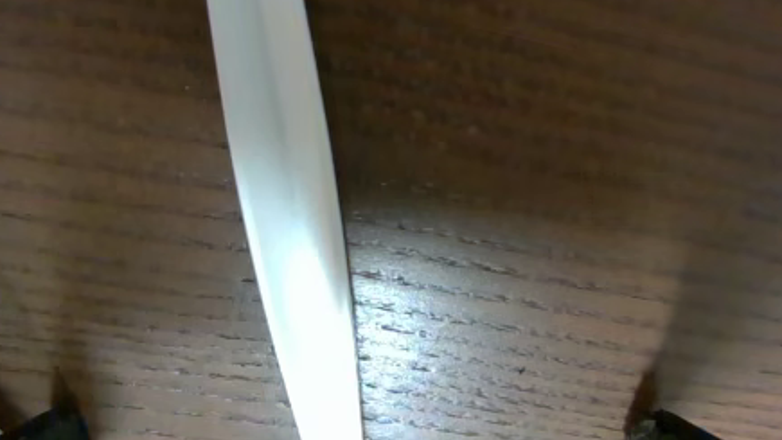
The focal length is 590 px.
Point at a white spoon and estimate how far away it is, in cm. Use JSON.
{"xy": [265, 58], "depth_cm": 6.3}
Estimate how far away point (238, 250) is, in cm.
7.7
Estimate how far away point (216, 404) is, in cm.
9.1
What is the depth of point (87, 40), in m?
0.062
